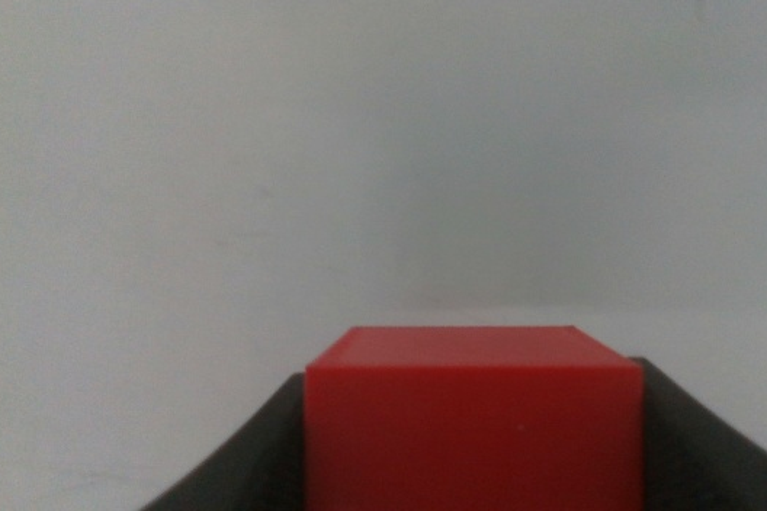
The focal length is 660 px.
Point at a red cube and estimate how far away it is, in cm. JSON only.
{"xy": [472, 418], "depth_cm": 11.8}
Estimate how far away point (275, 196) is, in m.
0.201
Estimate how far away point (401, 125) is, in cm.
20.6
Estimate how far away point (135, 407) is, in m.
0.197
